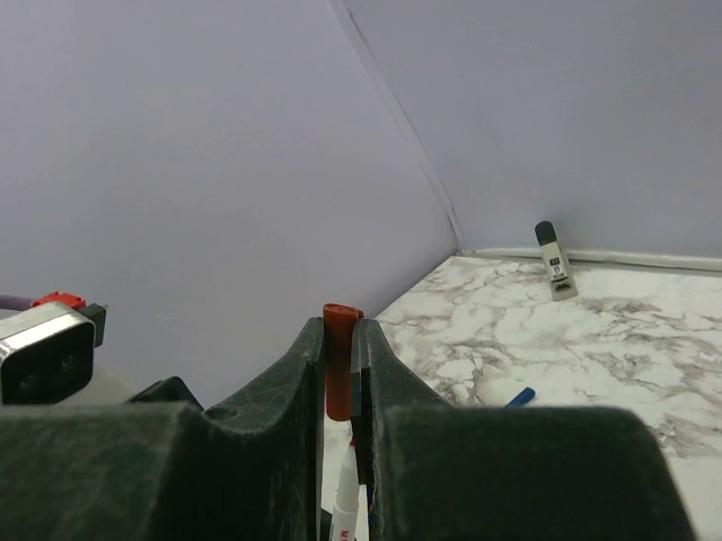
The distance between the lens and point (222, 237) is seventy-one centimetres.
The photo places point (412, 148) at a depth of eighty-six centimetres.
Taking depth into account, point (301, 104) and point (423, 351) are forty-six centimetres apart.
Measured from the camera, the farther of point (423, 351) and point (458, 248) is point (458, 248).
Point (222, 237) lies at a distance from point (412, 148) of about forty centimetres.
